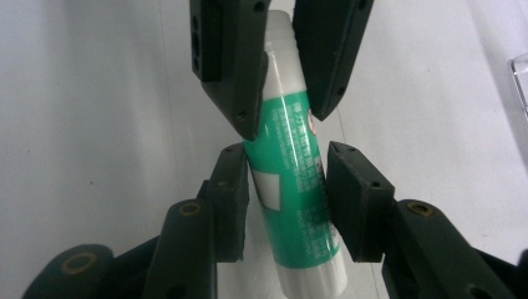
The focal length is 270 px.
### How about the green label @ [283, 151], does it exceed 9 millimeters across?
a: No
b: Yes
b

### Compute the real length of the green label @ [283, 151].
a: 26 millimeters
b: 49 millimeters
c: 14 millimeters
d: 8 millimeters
b

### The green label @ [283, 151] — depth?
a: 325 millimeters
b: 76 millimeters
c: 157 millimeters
b

